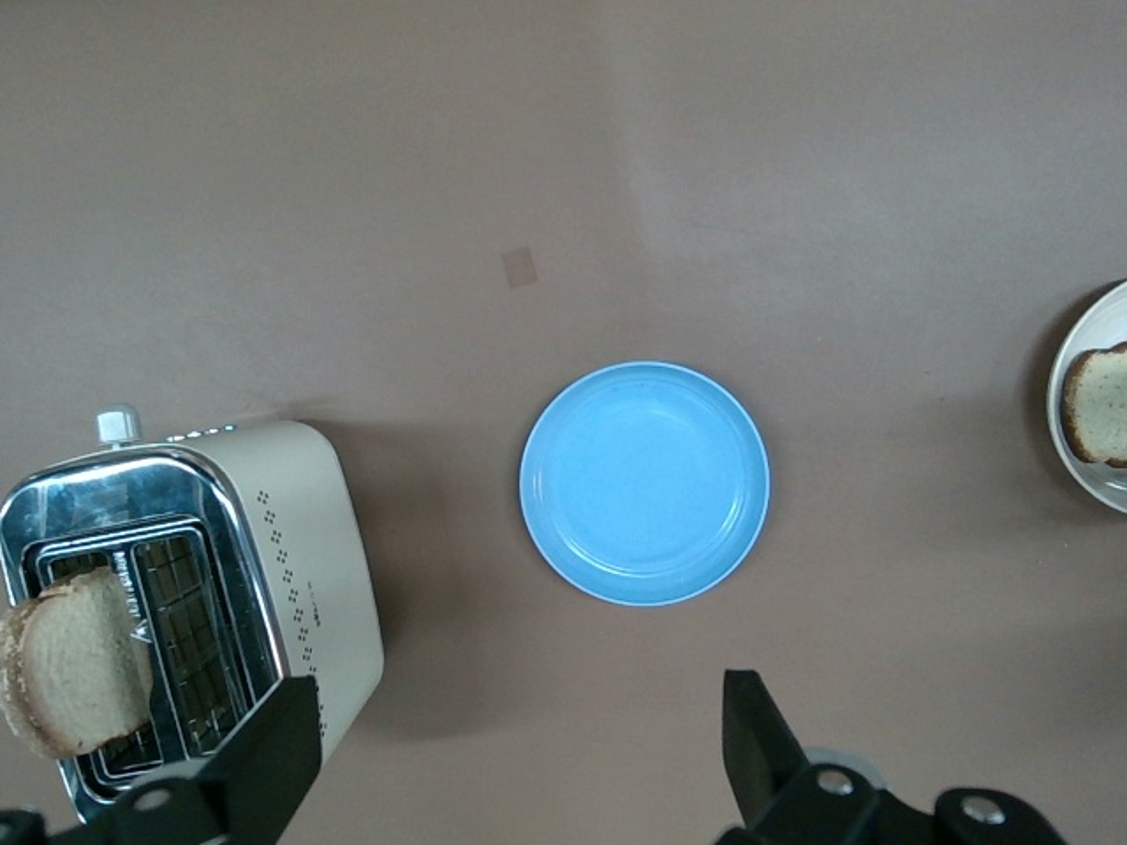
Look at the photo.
Input: The blue plate less wide than 10 centimetres? Write 1 for yes and 0 for no.
Output: 0
Input: Give me the depth of the toast slice seen at (76, 676). Say it as you would aloud.
Output: thirty-nine centimetres
Input: Tell me how far into the scene the toaster sits, measured from the camera. Say it as you would aloud.
Output: thirty-nine centimetres
